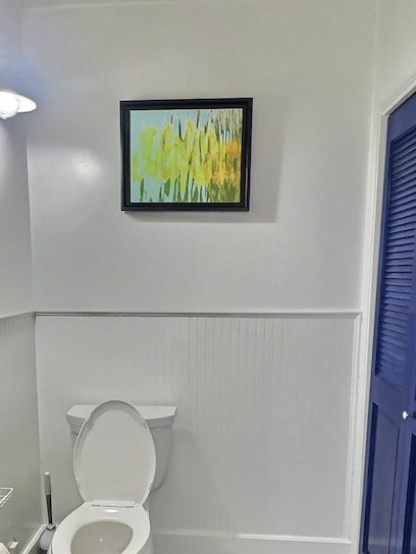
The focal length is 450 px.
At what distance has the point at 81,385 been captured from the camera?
211cm

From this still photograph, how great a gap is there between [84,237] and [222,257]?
2.12 feet

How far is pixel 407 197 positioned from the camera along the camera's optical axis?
5.82 ft

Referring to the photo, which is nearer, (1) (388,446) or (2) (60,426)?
(1) (388,446)

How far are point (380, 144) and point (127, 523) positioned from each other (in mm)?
1857

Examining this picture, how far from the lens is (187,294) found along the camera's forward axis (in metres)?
2.09

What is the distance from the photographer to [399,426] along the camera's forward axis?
5.56ft

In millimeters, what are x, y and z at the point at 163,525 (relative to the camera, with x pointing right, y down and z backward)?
(-217, 1236, -2106)

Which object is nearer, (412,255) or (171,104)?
(412,255)

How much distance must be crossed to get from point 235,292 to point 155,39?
1143mm

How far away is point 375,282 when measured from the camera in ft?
6.59

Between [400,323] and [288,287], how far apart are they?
0.50m

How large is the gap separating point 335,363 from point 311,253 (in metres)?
0.52

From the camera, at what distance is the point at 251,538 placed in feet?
6.87

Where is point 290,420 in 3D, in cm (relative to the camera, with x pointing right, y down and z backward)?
(39, 68, -210)

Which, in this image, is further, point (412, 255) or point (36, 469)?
point (36, 469)

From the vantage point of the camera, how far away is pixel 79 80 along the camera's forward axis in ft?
6.85

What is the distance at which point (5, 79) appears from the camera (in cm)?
163

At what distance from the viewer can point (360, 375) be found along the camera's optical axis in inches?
81.4

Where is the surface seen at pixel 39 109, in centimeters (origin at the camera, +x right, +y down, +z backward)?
(-76, -74, -209)

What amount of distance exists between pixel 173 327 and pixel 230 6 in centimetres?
138
